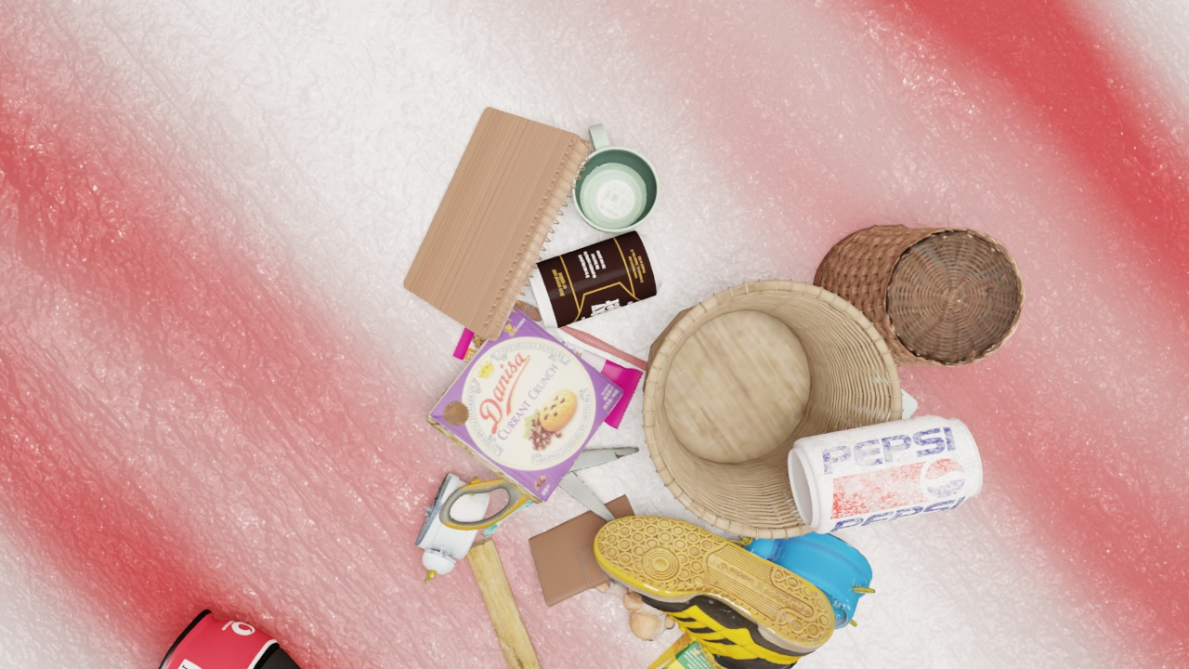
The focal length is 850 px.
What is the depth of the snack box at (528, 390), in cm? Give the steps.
Edges: (467, 363), (584, 449)
Physical size ≈ 14.8 cm
Size in pixels = sqrt((584 - 467)^2 + (449 - 363)^2) = 145 px
Depth = focal length * physical size / size in pixels = 850 * 14.8 / 145 = 86.8 cm
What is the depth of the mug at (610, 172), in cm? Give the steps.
Edges: (601, 124), (601, 231)
Physical size ≈ 10.8 cm
Size in pixels = 231 - 124 = 107 px
Depth = focal length * physical size / size in pixels = 850 * 10.8 / 107 = 85.8 cm
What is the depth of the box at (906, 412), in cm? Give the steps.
Edges: (904, 390), (795, 504)
Physical size ≈ 16.8 cm
Size in pixels = sqrt((904 - 795)^2 + (504 - 390)^2) = 158 px
Depth = focal length * physical size / size in pixels = 850 * 16.8 / 158 = 90.4 cm
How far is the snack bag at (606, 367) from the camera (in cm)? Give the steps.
Edges: (462, 330), (629, 405)
Physical size ≈ 19.7 cm
Size in pixels = sqrt((629 - 462)^2 + (405 - 330)^2) = 183 px
Depth = focal length * physical size / size in pixels = 850 * 19.7 / 183 = 91.5 cm
